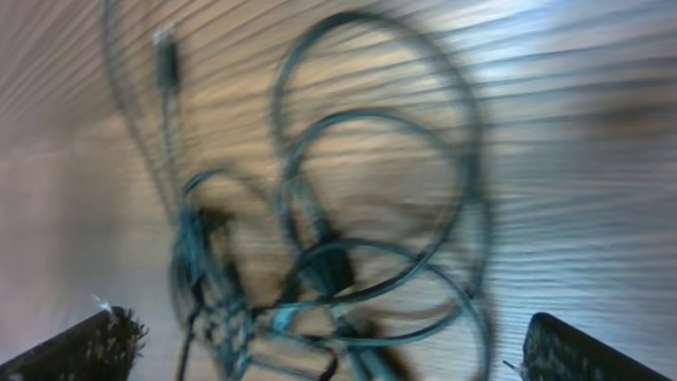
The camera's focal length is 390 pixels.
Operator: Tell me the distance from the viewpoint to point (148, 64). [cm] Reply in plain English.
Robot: Looks like 24.3cm.
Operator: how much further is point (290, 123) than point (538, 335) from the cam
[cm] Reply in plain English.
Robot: That's about 10.9cm.
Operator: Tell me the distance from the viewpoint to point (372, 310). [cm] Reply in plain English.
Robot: The camera is 20.7cm from point (372, 310).
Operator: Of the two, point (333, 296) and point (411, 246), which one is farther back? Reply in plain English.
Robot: Point (333, 296) is further.
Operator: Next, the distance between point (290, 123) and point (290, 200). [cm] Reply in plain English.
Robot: I get 4.2cm.
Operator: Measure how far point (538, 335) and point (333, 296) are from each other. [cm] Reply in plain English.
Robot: I'd say 13.3cm.
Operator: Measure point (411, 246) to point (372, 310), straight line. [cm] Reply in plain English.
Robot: About 4.7cm, straight-line.
